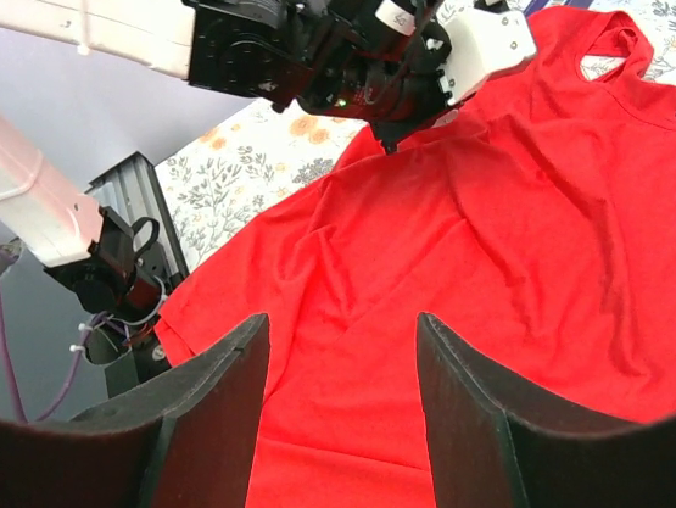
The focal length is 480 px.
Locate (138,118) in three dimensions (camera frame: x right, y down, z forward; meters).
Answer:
(-0.309, -0.209, 0.745)

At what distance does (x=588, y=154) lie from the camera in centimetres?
46.1

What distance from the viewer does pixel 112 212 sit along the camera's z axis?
1.644 ft

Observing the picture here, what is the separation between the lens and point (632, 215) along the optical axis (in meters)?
0.429

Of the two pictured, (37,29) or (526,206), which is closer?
(37,29)

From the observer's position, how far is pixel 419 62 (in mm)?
381

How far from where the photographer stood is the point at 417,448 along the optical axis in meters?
0.388

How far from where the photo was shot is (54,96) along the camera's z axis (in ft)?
2.215

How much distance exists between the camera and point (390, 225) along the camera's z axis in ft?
1.698

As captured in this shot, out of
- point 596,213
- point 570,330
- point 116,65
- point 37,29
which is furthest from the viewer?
point 116,65

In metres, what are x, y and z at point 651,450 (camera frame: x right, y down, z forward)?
(0.026, 0.016, 0.039)

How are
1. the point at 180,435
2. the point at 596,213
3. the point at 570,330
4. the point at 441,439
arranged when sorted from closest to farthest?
the point at 180,435
the point at 441,439
the point at 570,330
the point at 596,213

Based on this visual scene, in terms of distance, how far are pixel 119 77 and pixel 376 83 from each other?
49.8 cm

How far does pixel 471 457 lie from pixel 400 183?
0.472 m

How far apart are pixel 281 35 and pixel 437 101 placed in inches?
5.87

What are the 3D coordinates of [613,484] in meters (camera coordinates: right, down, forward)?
(0.026, 0.022, 0.044)

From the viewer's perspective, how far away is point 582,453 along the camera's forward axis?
0.045 metres

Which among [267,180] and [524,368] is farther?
[267,180]

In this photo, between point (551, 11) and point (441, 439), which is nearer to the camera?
point (441, 439)

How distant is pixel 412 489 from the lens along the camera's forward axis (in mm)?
373

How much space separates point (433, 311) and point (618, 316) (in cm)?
15.4

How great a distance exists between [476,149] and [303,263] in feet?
0.730

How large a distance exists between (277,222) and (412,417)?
0.939ft
